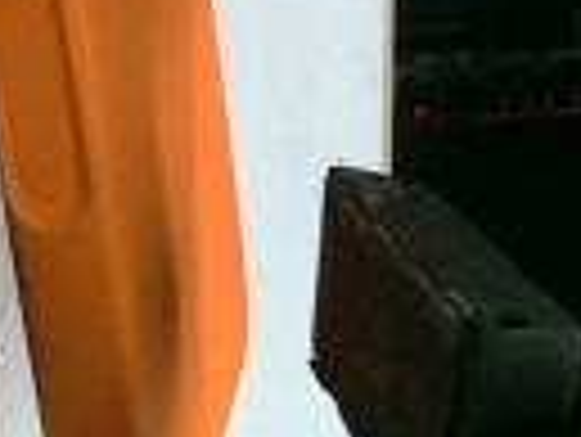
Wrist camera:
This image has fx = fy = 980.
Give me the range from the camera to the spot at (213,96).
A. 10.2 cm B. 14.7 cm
B
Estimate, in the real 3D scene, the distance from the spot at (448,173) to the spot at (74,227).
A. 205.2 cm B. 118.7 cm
A
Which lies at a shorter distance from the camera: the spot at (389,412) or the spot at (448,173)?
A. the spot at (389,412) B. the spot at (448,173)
A
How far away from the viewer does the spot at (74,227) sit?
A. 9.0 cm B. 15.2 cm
A
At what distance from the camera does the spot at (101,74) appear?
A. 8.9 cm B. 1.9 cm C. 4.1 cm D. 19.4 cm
A
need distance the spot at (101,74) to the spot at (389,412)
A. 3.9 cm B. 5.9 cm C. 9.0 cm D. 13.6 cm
A
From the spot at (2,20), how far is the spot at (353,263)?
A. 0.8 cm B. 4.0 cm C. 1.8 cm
B
